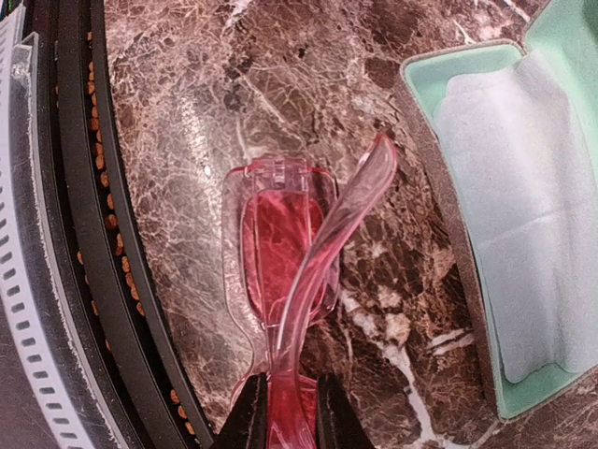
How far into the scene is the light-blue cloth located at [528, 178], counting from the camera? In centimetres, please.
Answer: 11.1 centimetres.
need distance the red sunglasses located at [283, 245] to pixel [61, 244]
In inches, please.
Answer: 4.8 inches.
